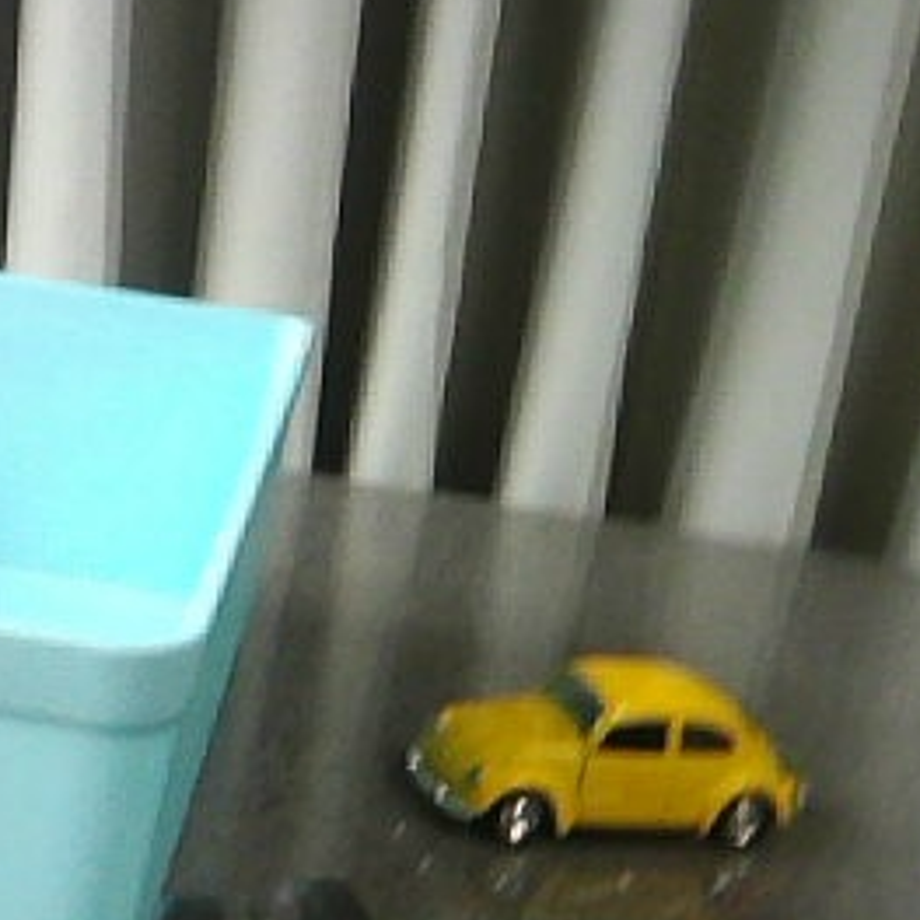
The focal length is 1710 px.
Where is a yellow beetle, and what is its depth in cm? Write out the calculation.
Pixel: (631, 739)
Endpoints: (411, 747), (778, 753)
Size in the image = √((778 - 411)² + (753 - 747)²) = 367 px
True size ≈ 10.1 cm
Distance = focal length · true size / size in the image = 1710 · 10.1 / 367 = 47.1 cm
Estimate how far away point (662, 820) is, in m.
0.472
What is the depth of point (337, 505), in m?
0.766
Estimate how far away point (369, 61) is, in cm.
76.6
